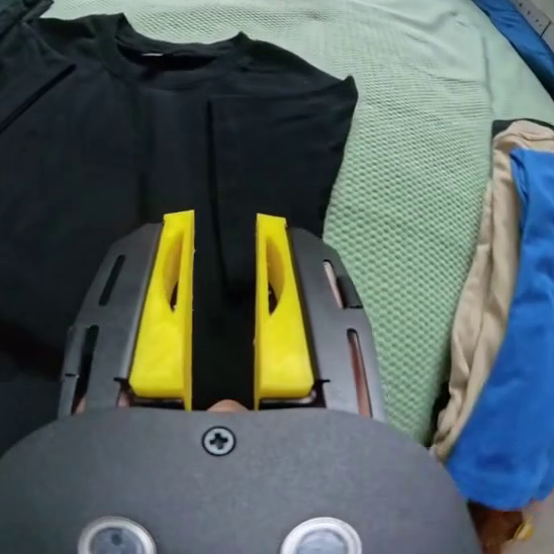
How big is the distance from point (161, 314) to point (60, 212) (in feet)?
0.570

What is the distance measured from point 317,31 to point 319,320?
0.390m

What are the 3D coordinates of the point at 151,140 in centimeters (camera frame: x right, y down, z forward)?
(-10.3, -11.2, 19.9)

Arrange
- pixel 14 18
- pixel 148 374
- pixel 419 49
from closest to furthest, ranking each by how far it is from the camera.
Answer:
1. pixel 148 374
2. pixel 14 18
3. pixel 419 49

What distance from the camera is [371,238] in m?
0.218

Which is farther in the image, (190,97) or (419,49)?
(419,49)

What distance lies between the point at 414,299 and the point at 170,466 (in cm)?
21.4

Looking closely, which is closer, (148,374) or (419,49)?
(148,374)

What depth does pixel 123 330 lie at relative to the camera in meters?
0.068

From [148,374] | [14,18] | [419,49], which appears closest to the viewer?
[148,374]

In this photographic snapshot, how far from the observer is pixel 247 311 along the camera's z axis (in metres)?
0.184

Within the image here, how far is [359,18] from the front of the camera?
313 mm

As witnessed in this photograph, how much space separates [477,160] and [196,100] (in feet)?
1.045

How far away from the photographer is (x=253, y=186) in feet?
0.666

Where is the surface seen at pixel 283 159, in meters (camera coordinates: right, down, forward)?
(0.007, -0.093, 0.213)

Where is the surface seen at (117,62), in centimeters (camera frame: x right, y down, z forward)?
(-16.3, -22.3, 20.6)

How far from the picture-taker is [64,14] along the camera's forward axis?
0.652 ft

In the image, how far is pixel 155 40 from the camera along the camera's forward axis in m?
0.223

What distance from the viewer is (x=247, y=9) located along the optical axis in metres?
0.266

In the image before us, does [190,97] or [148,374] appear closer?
[148,374]

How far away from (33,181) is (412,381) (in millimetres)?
345

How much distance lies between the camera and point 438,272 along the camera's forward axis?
0.227 m

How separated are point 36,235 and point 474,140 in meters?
0.468
